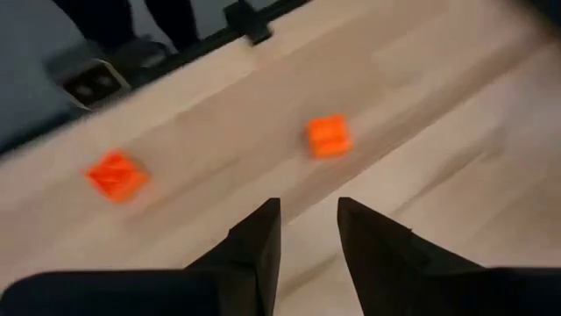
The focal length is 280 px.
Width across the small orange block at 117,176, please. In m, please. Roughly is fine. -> Around 0.04 m, I'd say.
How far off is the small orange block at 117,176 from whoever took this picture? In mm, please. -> Maybe 228 mm.
